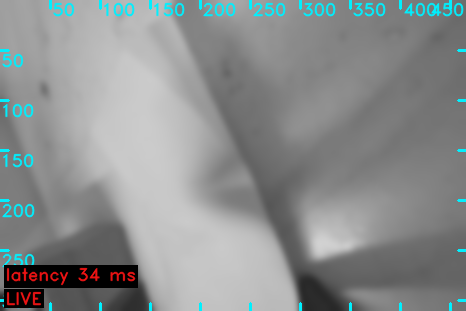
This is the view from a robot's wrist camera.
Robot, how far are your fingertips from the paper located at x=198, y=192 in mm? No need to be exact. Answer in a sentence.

Measured at the fingertips, my distance to the paper located at x=198, y=192 is 42 millimetres.

